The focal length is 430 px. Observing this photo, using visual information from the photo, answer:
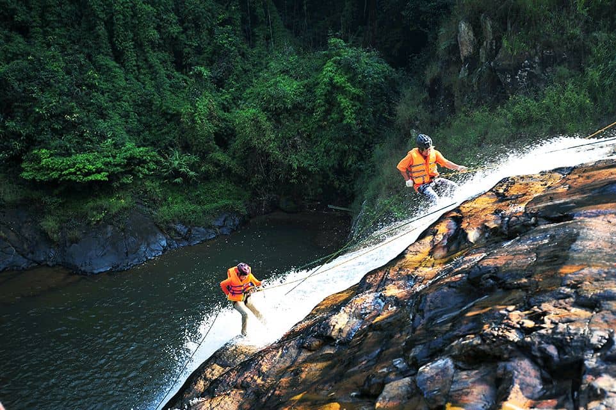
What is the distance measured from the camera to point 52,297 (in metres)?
14.0

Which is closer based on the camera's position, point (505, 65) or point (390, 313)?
point (390, 313)

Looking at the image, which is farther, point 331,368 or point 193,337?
point 193,337

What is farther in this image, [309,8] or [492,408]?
[309,8]

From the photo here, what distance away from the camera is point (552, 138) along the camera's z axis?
489 inches

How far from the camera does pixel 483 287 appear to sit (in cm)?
484

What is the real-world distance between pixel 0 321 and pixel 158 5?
58.1ft

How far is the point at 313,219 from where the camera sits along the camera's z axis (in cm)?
1922

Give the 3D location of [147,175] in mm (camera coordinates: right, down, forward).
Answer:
(-7053, -1281, 18875)

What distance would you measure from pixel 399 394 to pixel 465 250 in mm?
3181

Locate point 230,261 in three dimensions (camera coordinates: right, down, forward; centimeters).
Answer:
(-284, 206, 1580)

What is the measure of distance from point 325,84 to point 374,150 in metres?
3.54

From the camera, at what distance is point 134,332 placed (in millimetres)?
11555

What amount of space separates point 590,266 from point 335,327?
3.46 m

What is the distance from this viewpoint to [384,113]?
1794 cm

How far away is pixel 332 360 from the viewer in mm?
5789

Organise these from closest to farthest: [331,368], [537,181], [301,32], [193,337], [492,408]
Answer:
1. [492,408]
2. [331,368]
3. [537,181]
4. [193,337]
5. [301,32]

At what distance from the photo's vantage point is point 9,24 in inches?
766

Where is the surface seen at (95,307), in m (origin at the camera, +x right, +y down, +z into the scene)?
(-6.52, 3.16, 13.19)

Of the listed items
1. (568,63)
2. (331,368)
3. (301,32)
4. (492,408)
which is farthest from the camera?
(301,32)

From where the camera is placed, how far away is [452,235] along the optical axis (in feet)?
24.0

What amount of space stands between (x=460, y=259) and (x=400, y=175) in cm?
942

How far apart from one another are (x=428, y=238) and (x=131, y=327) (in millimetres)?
8633
